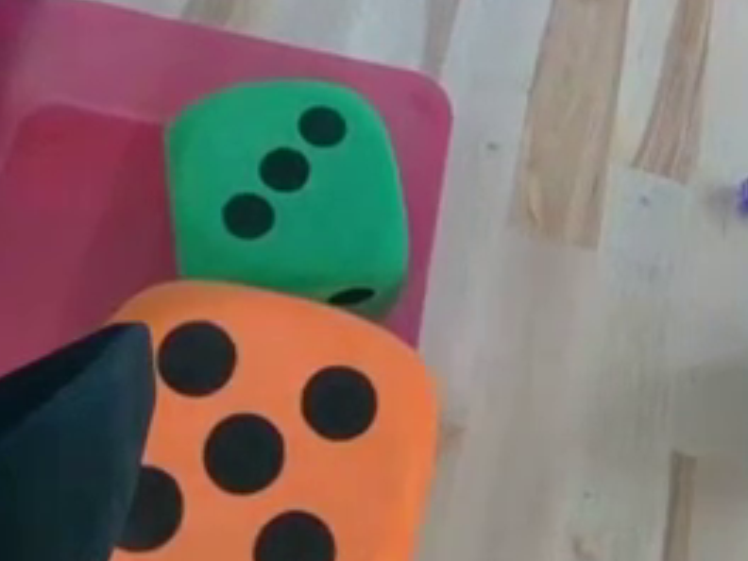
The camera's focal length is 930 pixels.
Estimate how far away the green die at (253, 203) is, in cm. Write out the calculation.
True size ≈ 7.8 cm
Opposite edges: (171, 209), (403, 194)
Size in pixels = √((403 - 171)² + (209 - 194)²) = 232 px
Distance from the camera = focal length · true size / size in pixels = 930 · 7.8 / 232 = 31.3 cm
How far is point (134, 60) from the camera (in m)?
0.379
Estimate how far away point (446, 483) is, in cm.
36.1
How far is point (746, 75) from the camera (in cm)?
47.5
